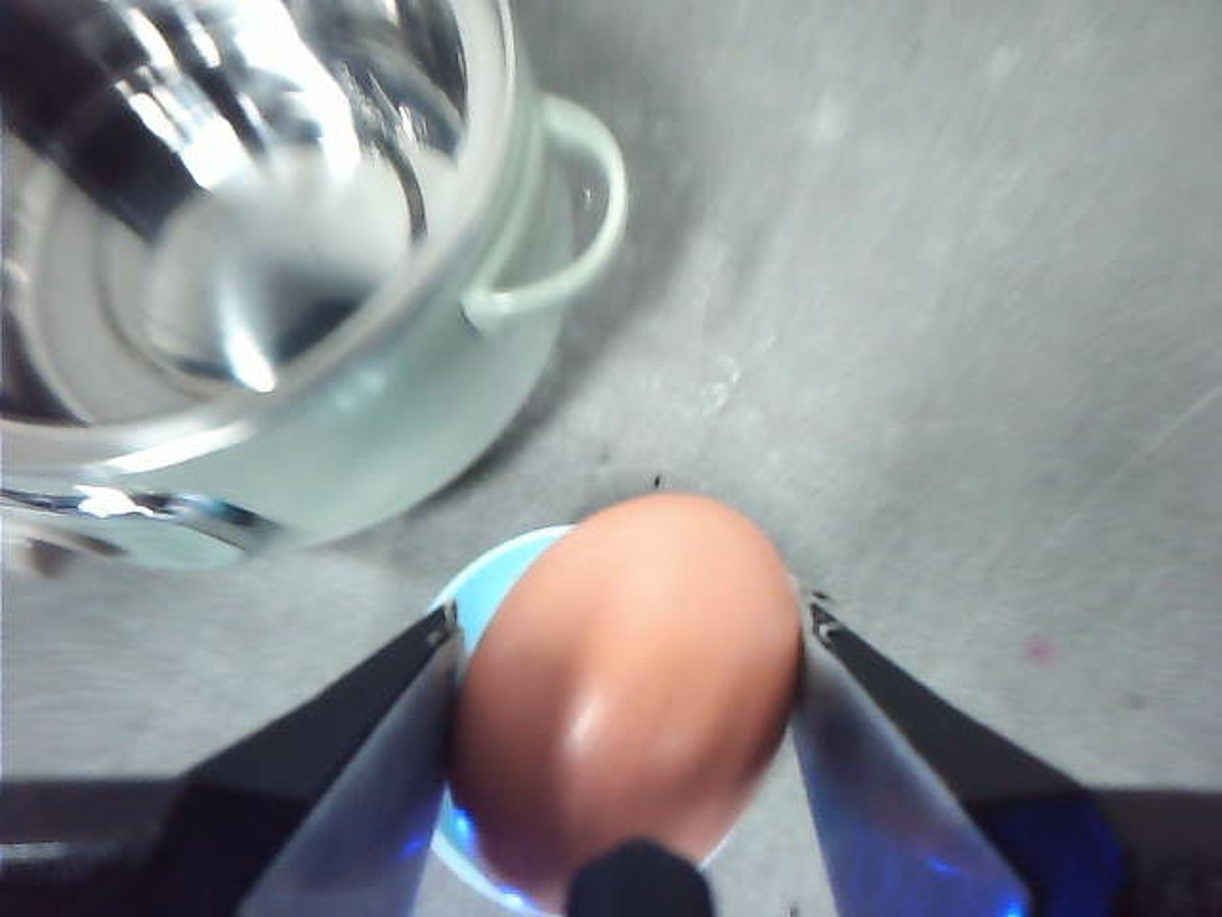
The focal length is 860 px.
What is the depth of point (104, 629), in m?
0.351
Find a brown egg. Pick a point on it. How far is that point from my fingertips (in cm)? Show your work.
Where the fingertips would meet: pixel (625, 621), depth ≈ 13.4 cm
Brown egg: pixel (625, 698), depth ≈ 10.1 cm
Forward = object depth − fingertip depth = 10.1 − 13.4 = -3.3 cm
Right of the fingertips ≈ 0.0 cm
Down from the fingertips ≈ 0.2 cm
Total distance = √(forward² + right² + down²) = √((-3.3)² + 0.0² + 0.2²) = 3.3 cm
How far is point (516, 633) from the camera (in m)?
0.112
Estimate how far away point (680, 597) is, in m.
0.110
